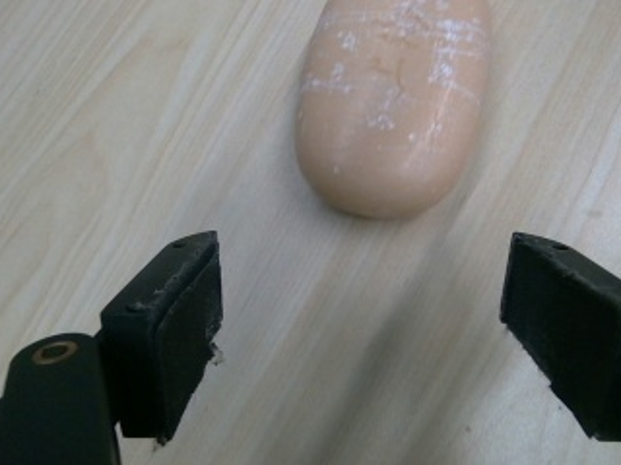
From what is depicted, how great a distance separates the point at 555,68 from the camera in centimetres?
14.1

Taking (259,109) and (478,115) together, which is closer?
(478,115)

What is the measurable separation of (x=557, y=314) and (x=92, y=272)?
149 mm

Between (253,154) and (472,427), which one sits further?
(253,154)

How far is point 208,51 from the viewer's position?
166 mm

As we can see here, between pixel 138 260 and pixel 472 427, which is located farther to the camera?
pixel 138 260

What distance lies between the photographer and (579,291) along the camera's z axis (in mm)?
71

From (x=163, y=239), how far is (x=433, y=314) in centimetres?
9.7

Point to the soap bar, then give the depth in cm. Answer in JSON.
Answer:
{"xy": [389, 103], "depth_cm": 12.0}

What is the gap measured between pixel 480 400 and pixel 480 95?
0.302 ft

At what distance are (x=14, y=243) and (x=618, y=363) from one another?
191mm

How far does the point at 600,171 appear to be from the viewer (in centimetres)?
13.2

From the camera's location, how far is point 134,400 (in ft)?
0.224

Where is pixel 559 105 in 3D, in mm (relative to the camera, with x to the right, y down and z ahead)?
(84, -43, 138)

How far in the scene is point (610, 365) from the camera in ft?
0.213

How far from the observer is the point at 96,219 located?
0.524 feet

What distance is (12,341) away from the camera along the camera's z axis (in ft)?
0.511

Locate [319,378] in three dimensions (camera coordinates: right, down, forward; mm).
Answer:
(3, 47, 135)
